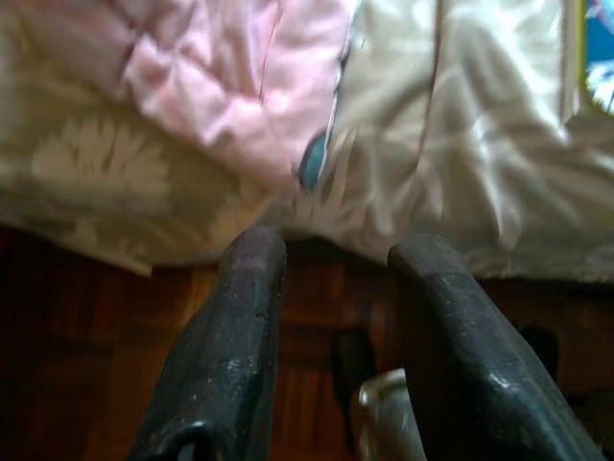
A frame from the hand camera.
Operator: Which object, the spot at pixel (188, 108) or the spot at pixel (408, 223), has more distance to the camera?
Robot: spot at pixel (408, 223)
Operator: What distance is there between the spot at pixel (555, 216) and the spot at pixel (588, 157), in centimetres?
Robot: 4.6
Operator: Looking at this photo, what's the depth of the spot at pixel (25, 32), in centimetres?
Robot: 20.8
Operator: distance from camera to the spot at pixel (8, 68), in centimetres?
Robot: 24.9
